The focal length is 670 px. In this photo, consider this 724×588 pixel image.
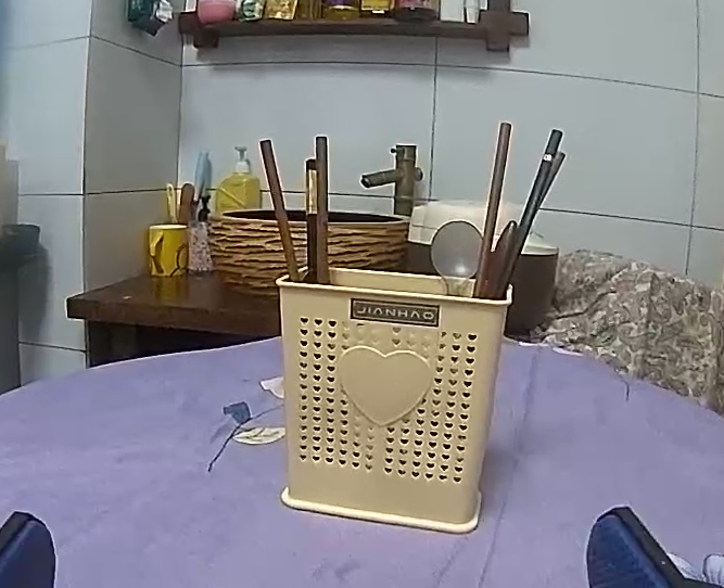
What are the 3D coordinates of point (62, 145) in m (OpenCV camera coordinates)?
(-0.551, -0.281, 1.130)

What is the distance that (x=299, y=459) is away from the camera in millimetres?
429

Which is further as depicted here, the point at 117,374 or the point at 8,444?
the point at 117,374

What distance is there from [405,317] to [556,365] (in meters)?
0.423

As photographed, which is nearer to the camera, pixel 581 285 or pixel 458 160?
pixel 581 285

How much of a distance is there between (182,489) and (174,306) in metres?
0.671

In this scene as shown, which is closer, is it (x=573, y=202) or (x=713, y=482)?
(x=713, y=482)

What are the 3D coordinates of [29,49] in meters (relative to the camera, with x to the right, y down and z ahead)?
(-0.627, -0.478, 1.106)

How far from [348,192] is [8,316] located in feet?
2.522

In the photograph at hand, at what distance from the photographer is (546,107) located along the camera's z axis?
137.1 cm

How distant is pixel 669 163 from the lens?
4.406ft

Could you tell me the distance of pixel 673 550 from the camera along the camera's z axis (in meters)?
0.380

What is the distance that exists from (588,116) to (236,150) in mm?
792

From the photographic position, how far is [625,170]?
1364mm

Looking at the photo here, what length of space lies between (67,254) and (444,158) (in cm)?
80.3

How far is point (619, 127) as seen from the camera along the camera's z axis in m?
1.350

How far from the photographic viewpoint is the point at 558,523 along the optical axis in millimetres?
422

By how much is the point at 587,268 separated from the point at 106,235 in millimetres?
901

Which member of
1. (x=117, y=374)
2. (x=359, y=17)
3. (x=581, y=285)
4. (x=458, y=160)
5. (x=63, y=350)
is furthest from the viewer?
(x=458, y=160)

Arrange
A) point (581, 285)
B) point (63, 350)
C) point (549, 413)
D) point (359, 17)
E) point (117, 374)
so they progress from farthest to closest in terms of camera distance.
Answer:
point (359, 17), point (63, 350), point (581, 285), point (117, 374), point (549, 413)

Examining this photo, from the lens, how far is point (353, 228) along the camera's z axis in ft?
3.517

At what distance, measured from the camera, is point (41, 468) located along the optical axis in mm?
451

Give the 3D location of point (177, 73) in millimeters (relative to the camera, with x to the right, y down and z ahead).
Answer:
(-425, -521, 1463)
